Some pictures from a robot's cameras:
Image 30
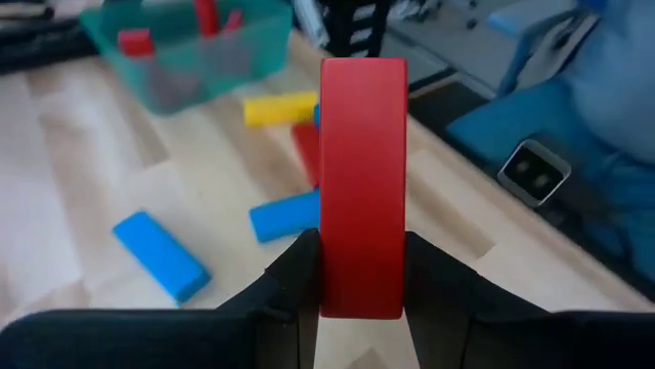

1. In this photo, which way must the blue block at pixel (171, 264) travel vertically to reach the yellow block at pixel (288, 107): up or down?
up
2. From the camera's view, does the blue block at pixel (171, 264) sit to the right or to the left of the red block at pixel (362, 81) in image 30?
left
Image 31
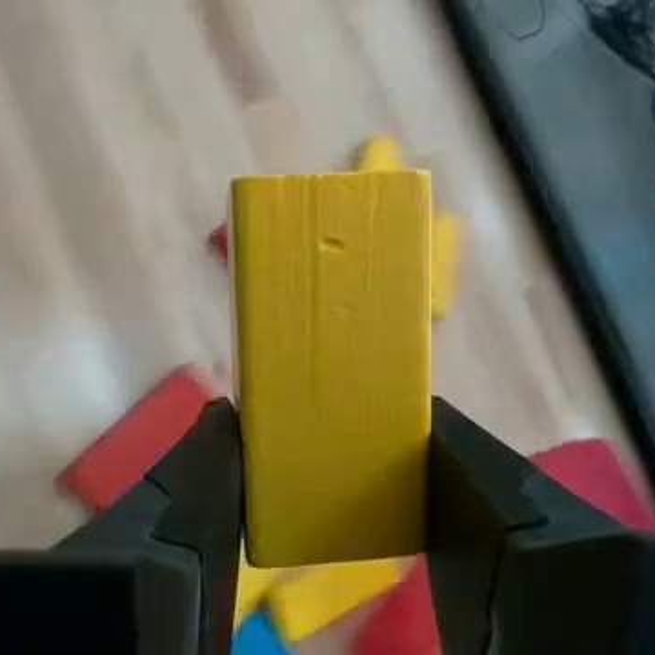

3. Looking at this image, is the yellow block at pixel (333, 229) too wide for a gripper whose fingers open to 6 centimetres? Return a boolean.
False
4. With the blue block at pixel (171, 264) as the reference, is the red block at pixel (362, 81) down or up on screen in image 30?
up
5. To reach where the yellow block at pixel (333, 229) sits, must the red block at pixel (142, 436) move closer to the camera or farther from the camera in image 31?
closer
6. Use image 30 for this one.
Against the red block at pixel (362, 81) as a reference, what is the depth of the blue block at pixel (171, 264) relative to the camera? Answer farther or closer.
farther
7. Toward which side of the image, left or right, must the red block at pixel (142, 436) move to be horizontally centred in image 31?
right
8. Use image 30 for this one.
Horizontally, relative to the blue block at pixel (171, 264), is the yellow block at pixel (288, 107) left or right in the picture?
right
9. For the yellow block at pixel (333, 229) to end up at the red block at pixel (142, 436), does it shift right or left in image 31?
left
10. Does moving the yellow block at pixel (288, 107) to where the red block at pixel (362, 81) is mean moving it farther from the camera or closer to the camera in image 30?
closer
